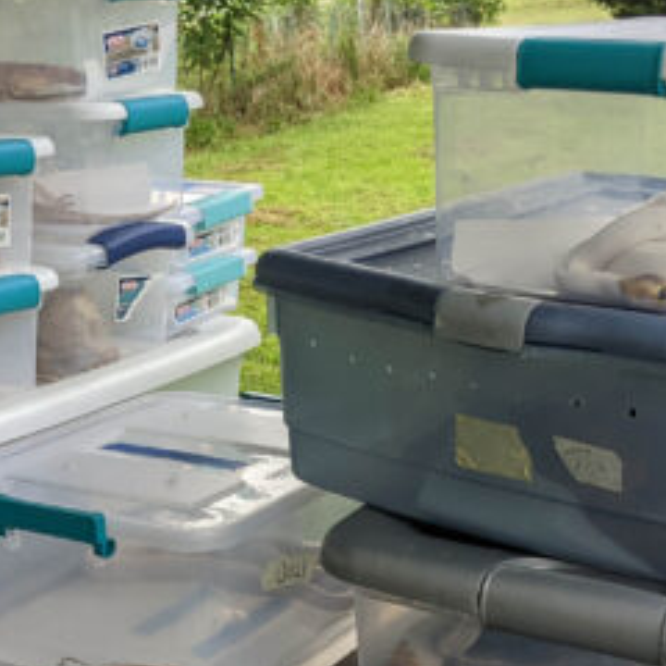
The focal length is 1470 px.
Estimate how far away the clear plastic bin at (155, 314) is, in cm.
216.2
